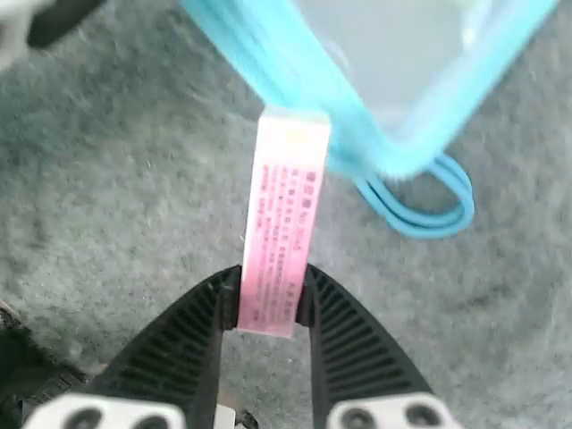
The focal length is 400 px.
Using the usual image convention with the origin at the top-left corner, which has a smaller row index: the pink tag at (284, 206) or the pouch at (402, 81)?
the pouch

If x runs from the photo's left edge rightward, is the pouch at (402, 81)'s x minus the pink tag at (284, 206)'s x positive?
yes

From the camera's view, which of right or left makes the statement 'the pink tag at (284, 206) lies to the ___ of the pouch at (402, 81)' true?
left

